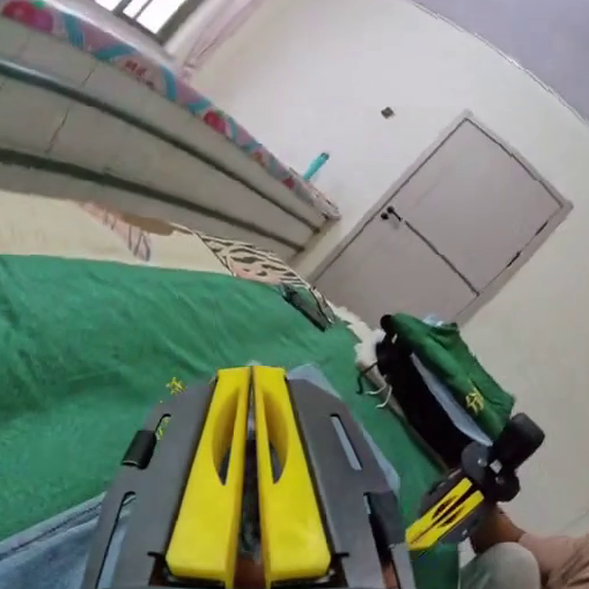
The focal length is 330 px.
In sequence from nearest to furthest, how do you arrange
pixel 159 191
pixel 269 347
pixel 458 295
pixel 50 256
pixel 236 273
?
pixel 50 256 → pixel 269 347 → pixel 236 273 → pixel 159 191 → pixel 458 295

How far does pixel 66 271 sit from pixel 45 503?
0.347 m

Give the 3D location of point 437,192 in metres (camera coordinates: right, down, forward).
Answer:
(1.428, -1.067, 3.118)

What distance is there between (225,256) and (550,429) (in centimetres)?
346.5

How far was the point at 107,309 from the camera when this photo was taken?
0.417m

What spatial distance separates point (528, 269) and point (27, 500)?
3676 mm

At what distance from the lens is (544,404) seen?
2.623m

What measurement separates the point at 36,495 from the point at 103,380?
0.167 metres

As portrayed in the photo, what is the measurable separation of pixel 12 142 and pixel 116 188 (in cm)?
53.6

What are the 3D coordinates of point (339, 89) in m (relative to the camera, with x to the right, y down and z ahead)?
(0.539, -2.326, 3.385)

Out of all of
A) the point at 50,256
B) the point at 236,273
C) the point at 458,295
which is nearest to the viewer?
the point at 50,256

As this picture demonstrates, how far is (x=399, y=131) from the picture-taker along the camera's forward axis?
3.240 metres

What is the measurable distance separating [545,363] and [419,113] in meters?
2.813

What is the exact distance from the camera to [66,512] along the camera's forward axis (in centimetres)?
19.0

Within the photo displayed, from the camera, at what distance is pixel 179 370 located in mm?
450

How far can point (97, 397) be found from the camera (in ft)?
1.040

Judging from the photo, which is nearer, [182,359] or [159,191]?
[182,359]

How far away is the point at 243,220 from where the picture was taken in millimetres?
2299

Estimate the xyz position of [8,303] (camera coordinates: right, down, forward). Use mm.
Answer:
(-337, -11, 298)

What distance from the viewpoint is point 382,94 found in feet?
10.803

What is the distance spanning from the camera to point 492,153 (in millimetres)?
2960

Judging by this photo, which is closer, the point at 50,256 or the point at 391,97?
the point at 50,256

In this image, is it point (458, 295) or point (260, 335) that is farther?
point (458, 295)
